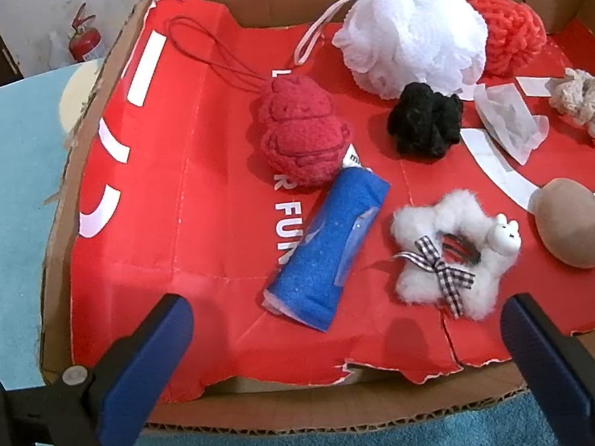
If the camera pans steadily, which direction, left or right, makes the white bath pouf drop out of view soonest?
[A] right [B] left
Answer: B
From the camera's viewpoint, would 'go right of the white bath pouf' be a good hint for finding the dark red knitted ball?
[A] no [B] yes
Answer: A
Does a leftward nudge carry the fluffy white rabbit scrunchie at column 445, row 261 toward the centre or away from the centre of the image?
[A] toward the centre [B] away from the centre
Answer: A
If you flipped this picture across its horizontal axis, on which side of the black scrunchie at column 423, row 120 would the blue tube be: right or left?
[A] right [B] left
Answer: B
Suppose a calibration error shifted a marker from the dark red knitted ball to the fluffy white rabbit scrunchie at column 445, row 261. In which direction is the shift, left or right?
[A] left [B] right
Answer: B
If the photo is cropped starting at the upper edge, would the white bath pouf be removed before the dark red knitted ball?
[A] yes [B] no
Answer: A
